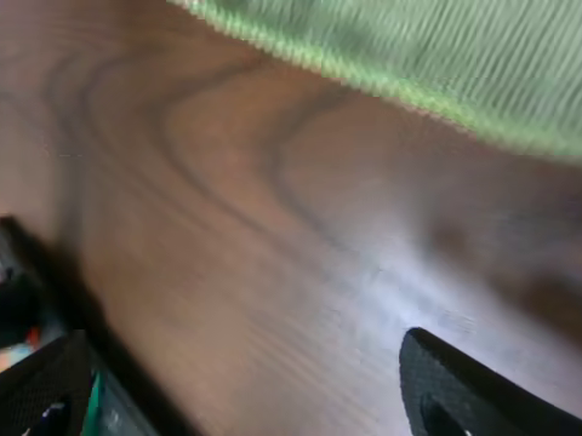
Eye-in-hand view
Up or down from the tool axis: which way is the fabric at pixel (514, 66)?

up

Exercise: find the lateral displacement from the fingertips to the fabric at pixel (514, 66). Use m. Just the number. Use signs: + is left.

-0.070

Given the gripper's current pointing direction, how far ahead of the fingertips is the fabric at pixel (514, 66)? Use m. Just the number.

0.035

